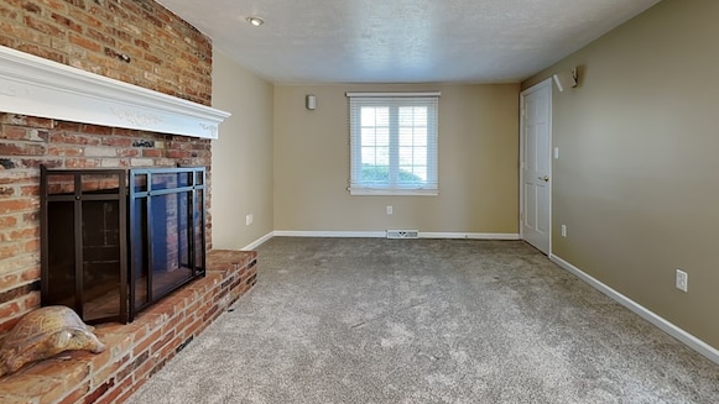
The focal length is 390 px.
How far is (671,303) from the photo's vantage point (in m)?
2.37

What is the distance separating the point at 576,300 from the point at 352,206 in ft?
10.8

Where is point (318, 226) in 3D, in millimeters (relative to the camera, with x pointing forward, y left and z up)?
(5654, 589, -364)

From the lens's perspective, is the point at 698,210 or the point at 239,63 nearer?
the point at 698,210

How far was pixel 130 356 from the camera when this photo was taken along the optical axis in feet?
5.81

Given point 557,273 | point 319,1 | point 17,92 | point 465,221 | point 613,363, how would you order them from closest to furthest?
1. point 17,92
2. point 613,363
3. point 319,1
4. point 557,273
5. point 465,221

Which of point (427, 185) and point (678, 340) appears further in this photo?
point (427, 185)

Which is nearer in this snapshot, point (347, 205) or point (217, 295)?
point (217, 295)

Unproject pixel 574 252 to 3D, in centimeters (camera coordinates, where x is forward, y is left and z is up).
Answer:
(366, -209, -49)

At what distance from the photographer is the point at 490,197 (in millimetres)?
5406

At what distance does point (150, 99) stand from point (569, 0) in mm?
2714

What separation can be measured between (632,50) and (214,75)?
3.47 m

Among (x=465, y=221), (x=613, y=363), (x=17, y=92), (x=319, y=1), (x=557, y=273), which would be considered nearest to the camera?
(x=17, y=92)

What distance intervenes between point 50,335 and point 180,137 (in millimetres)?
1691

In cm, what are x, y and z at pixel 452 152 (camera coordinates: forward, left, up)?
(542, -131, 70)

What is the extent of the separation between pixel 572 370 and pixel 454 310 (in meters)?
0.93

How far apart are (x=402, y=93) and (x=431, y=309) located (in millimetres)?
3435

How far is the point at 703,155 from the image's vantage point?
2.13 meters

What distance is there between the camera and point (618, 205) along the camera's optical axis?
2957 millimetres

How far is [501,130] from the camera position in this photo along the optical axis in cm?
532

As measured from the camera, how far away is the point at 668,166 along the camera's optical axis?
2405mm

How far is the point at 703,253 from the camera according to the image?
2138mm

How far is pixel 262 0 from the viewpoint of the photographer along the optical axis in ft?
8.63
